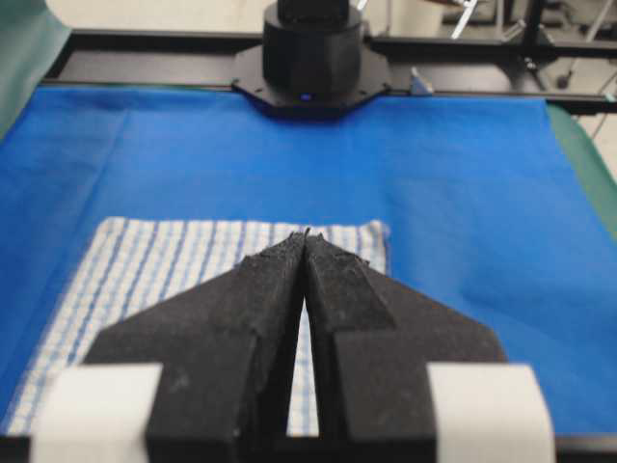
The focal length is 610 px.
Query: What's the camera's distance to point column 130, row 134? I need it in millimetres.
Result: 594 mm
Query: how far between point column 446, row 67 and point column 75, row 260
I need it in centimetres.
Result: 47.4 cm
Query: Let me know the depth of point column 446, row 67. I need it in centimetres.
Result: 71.7 cm
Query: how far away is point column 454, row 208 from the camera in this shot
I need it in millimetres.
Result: 527 mm
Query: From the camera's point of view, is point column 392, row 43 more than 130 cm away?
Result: no
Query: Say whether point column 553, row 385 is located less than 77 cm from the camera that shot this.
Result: yes
